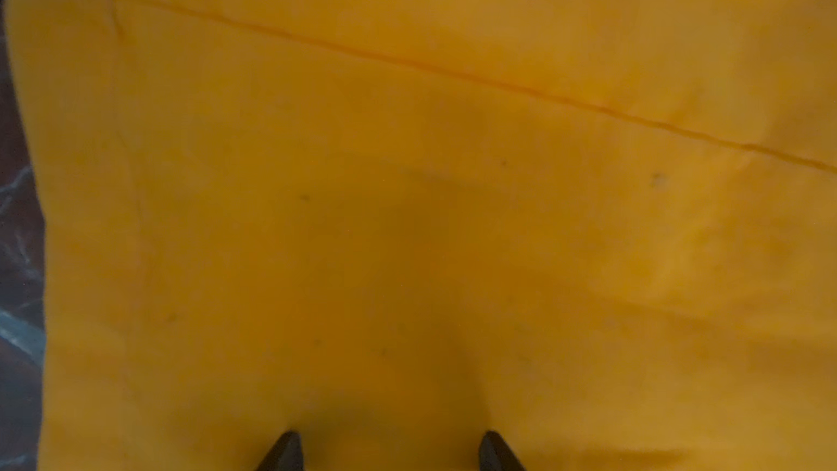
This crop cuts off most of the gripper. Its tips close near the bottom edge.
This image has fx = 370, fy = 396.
* **the orange cloth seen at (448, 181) side relative to gripper (left/right):** right
* **required vertical fingertip shift to the orange cloth, wrist frame:** 0.062 m up
* **approach-axis distance from the gripper tips to the orange cloth:** 0.022 m
